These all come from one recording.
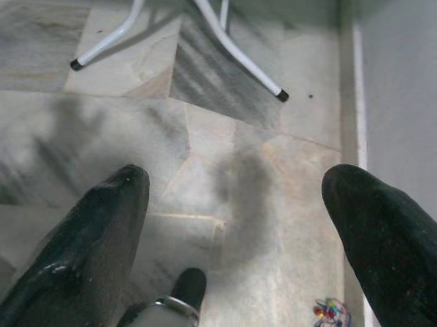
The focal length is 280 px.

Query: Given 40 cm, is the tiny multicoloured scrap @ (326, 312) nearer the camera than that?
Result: no
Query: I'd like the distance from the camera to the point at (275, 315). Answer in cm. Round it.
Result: That's 63 cm.
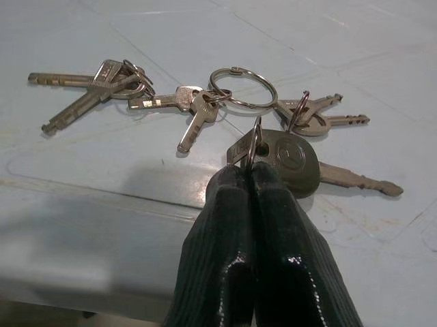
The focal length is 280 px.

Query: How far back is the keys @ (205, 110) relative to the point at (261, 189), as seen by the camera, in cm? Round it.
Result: 6 cm.
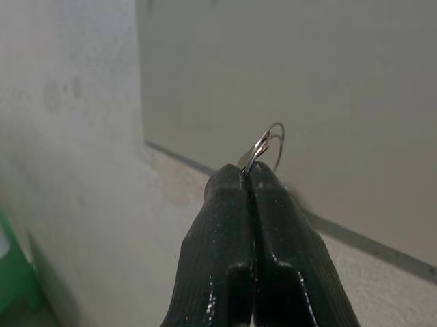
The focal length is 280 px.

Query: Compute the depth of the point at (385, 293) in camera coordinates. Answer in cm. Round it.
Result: Approximately 15 cm.
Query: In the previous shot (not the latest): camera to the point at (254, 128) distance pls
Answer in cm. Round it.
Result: About 13 cm.
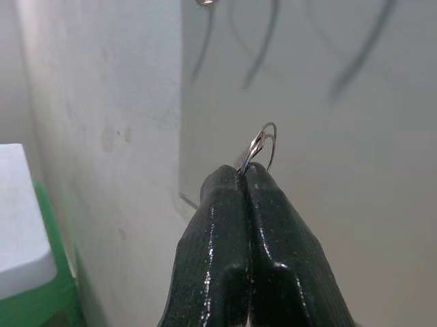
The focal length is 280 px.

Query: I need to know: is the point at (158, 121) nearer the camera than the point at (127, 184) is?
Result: yes
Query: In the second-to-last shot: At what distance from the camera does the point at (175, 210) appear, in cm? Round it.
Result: Around 28 cm.
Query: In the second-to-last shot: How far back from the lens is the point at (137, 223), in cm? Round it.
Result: The point at (137, 223) sits about 35 cm away.
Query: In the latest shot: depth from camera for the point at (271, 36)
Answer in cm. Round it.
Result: It's 16 cm away.
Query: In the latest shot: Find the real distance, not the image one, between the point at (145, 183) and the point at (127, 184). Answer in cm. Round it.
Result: They're about 8 cm apart.
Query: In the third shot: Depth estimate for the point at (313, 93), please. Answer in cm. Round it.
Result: It's roughly 14 cm from the lens.
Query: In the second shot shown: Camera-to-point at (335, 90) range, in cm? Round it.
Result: Around 18 cm.
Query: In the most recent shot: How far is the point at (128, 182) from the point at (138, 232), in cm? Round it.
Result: Looks like 8 cm.
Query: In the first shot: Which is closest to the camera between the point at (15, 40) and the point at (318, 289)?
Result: The point at (318, 289), I think.
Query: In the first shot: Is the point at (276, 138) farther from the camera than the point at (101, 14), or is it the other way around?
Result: The point at (101, 14) is further away.
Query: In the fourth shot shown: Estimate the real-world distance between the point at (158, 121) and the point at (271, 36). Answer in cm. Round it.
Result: Best guess: 18 cm.
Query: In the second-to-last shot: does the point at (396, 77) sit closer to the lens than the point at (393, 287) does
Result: yes
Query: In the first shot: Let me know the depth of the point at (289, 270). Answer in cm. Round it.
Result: Estimated at 66 cm.
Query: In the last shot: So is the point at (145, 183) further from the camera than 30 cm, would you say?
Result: yes
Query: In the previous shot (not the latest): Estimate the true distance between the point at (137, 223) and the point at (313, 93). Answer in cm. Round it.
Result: About 28 cm apart.
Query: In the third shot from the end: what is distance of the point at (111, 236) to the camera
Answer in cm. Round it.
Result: About 9 cm.
